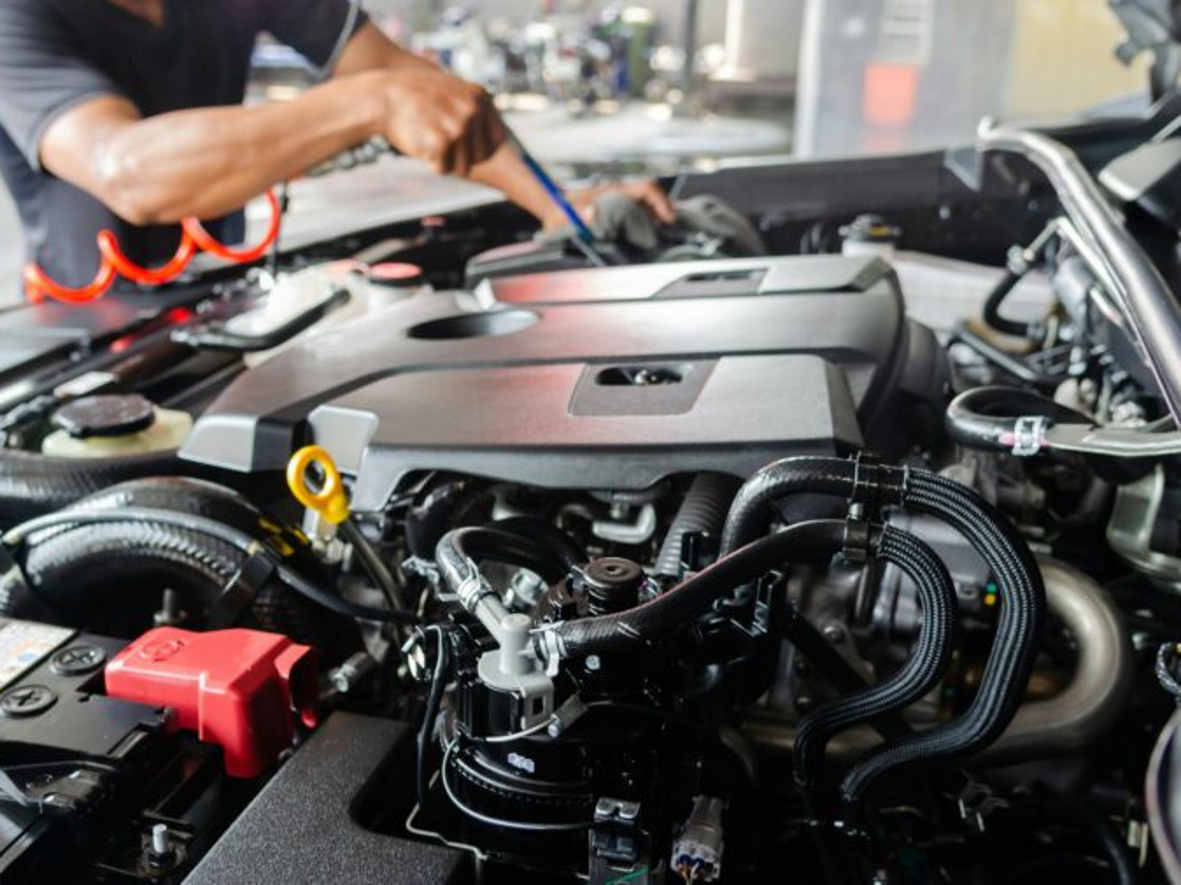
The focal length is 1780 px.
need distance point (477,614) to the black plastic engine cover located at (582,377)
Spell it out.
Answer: Twenty-nine centimetres.
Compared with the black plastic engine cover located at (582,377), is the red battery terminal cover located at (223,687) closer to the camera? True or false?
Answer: True.
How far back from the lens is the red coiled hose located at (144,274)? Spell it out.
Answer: One hundred eighty-seven centimetres.
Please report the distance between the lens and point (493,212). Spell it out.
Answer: Two hundred twenty centimetres.
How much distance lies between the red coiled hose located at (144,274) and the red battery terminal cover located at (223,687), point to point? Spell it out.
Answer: Eighty-six centimetres.
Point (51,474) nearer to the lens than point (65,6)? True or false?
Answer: True.
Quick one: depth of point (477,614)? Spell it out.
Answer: One hundred five centimetres.
